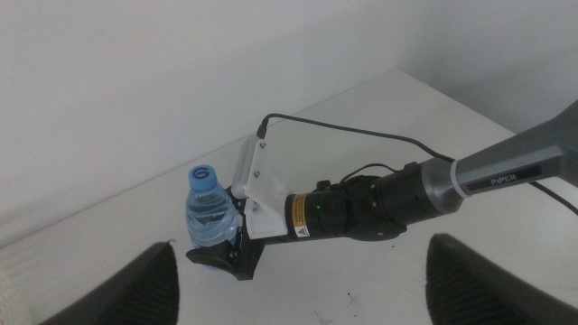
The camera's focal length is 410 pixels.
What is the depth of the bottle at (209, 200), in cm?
48.9
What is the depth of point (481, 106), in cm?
95.6
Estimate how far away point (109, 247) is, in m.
0.601
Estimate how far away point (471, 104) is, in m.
0.977
